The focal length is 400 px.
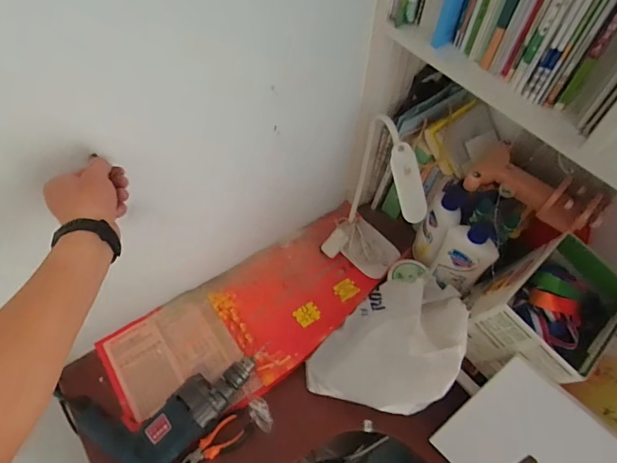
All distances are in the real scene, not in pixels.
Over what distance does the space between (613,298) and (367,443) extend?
28.97 inches

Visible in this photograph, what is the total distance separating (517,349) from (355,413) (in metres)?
0.327

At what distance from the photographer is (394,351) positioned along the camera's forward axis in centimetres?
64.8

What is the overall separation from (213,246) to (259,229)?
0.114 metres

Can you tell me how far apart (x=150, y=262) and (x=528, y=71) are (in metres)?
0.704

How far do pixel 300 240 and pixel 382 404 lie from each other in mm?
433

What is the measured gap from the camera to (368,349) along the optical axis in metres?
0.709

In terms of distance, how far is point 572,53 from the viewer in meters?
0.482

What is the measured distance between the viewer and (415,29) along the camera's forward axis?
641 millimetres

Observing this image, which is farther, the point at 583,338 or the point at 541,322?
the point at 583,338

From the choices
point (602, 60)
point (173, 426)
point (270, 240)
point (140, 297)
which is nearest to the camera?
point (602, 60)

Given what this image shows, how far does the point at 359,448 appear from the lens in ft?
3.733

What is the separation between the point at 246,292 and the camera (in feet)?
2.887

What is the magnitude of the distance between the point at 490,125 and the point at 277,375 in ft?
2.178

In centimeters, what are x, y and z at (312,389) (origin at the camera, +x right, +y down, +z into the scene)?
(0.7, 29.2, 73.5)

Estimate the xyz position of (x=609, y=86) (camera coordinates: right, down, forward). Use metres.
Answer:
(0.343, -0.164, 0.465)

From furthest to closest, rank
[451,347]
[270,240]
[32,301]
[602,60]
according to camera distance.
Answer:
[270,240] → [451,347] → [602,60] → [32,301]

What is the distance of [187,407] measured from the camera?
68.0 cm

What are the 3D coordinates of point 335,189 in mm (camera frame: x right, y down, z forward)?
(64, -101, 973)

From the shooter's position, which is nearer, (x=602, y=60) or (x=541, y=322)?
(x=602, y=60)

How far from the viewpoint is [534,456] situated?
629mm

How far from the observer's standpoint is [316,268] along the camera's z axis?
3.017 ft

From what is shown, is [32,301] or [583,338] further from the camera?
[583,338]
